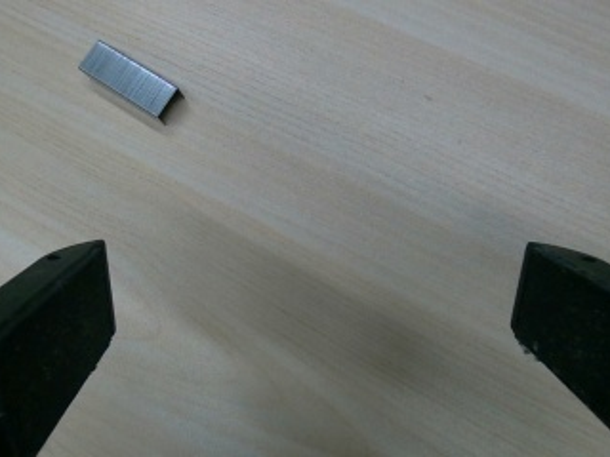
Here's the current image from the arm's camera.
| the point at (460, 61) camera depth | 0.140 m. |
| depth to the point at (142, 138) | 0.141 m. |
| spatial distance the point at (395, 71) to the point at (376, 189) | 0.041 m. |
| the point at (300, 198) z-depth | 0.137 m. |
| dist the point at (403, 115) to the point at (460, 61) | 0.026 m. |
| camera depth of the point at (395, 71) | 0.141 m. |
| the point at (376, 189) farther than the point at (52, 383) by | 0.070 m. |
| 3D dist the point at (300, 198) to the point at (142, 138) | 0.060 m. |
